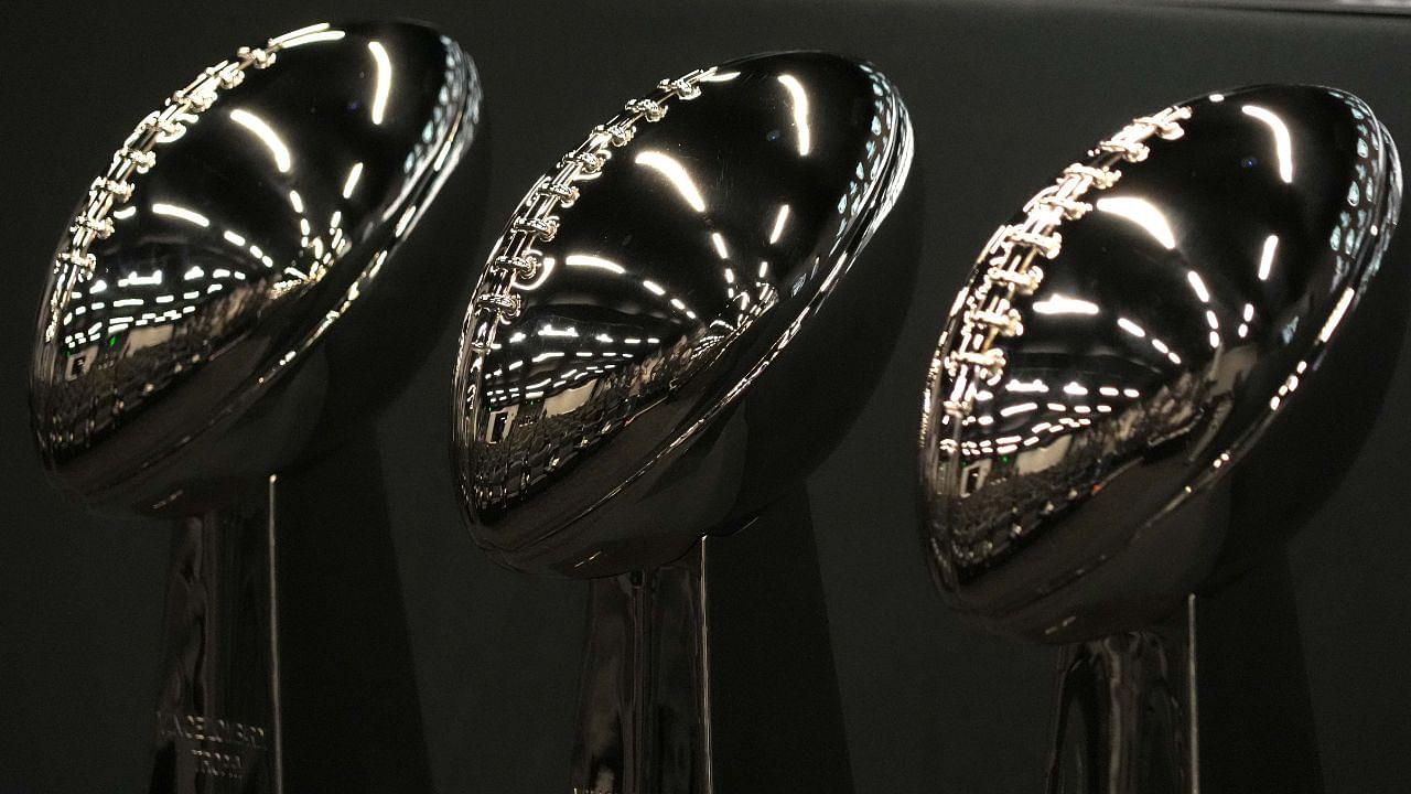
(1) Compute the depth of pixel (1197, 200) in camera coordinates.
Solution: 0.987 metres
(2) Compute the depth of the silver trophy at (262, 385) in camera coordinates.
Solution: 1.159 metres
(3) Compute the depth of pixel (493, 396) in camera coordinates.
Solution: 1.058 metres
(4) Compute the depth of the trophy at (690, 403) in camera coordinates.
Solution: 1.044 metres
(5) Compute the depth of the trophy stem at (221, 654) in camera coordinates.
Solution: 1.229 metres
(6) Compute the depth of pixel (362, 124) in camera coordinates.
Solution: 1.192 metres
